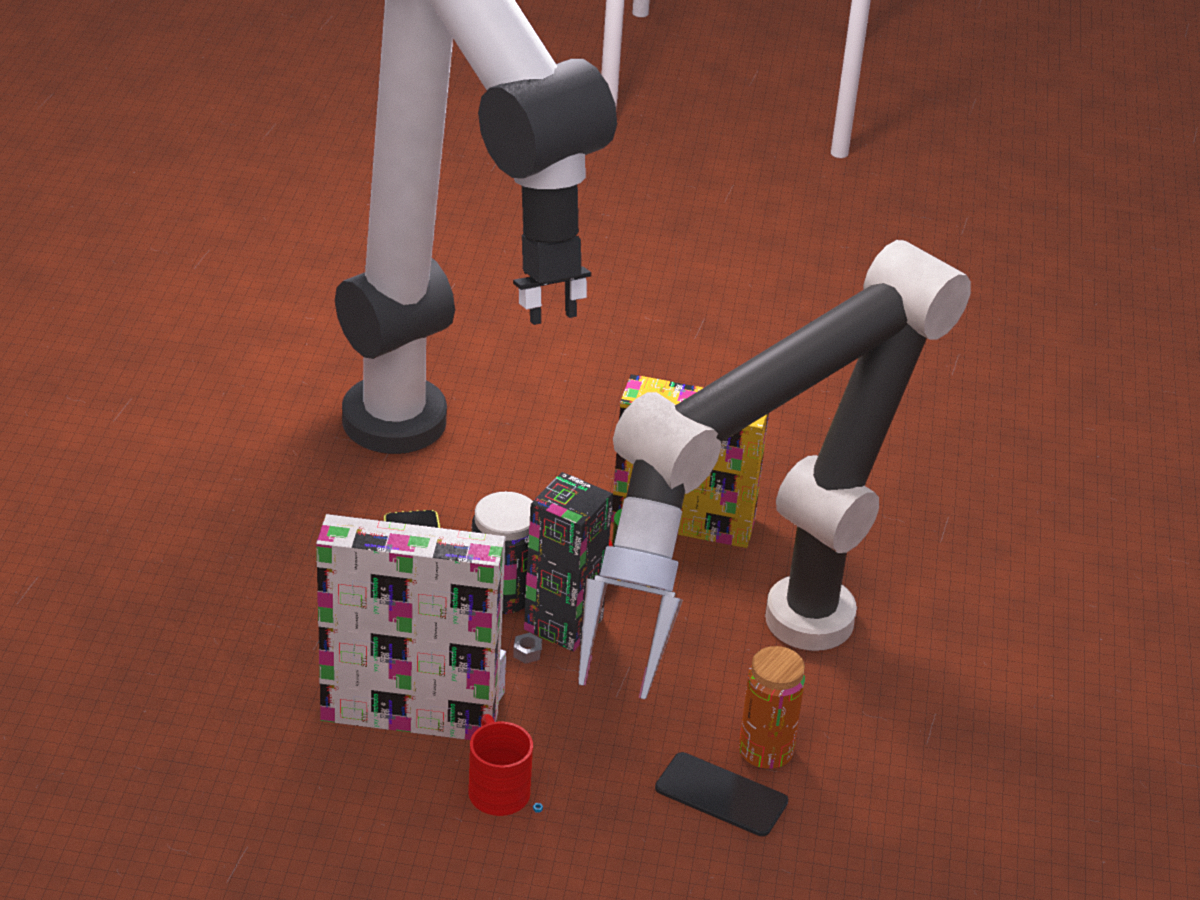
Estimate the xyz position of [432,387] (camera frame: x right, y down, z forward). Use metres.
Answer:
(-0.227, -0.085, 3.164)

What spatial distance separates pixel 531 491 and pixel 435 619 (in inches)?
19.52

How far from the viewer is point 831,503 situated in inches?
107.36

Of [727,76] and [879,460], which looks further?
[727,76]

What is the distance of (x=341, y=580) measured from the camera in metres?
2.572

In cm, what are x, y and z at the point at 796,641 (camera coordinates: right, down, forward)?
(23.9, 23.3, 284.6)

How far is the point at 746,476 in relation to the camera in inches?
115.14

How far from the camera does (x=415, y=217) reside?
2.887 m

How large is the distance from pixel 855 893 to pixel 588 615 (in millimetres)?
424

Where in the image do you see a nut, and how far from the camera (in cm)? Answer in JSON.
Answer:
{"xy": [527, 653], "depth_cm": 279.9}

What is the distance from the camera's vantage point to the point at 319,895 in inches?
98.94

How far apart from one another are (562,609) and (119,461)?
664mm

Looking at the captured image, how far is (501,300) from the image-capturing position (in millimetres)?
3392

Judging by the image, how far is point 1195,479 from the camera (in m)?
3.160

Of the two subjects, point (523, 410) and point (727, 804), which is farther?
point (523, 410)

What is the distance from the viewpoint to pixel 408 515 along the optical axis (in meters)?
2.996

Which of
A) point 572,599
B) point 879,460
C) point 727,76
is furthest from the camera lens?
point 727,76

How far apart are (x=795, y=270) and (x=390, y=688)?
112.4 cm
